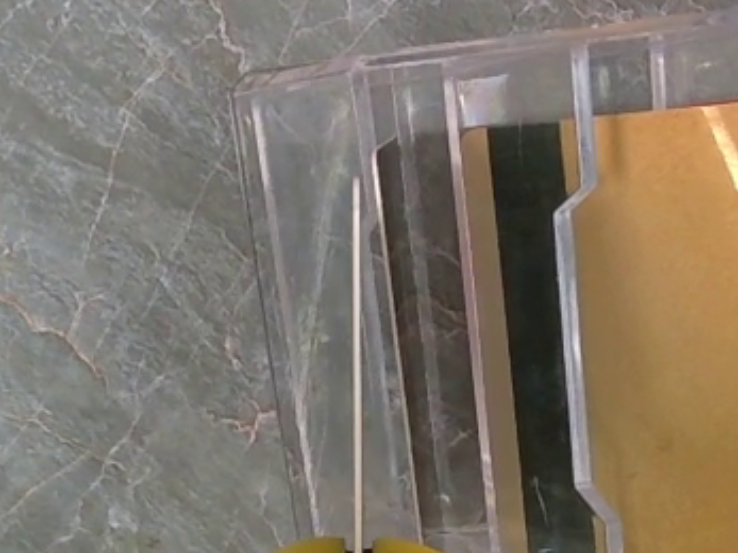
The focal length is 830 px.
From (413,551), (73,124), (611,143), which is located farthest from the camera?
(73,124)

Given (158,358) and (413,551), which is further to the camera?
(158,358)

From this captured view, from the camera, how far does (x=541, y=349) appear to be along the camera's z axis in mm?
137

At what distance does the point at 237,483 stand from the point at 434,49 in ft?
0.330

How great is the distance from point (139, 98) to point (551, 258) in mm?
86

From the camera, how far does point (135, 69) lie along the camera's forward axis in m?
0.161

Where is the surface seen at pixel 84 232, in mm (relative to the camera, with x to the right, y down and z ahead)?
(-57, -9, 165)

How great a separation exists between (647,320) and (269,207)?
0.078 meters

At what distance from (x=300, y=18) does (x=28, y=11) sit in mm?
52

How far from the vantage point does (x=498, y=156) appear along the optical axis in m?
0.133

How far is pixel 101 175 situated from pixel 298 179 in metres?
0.039

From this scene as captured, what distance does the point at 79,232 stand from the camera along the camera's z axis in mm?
165

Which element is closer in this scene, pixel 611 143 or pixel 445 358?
pixel 611 143

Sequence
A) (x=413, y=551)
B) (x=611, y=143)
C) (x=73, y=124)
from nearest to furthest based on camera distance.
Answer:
(x=413, y=551) < (x=611, y=143) < (x=73, y=124)

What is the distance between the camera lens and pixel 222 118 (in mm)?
166

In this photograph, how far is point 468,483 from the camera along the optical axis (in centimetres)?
18.0

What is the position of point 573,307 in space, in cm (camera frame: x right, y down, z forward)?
(3.3, 0.5, 13.4)

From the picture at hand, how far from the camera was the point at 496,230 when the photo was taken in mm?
136

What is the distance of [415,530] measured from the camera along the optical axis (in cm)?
18.4

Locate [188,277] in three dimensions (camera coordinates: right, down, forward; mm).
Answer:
(-37, 0, 170)

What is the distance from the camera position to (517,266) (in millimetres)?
135

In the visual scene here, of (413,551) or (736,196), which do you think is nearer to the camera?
(413,551)

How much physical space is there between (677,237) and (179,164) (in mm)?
95
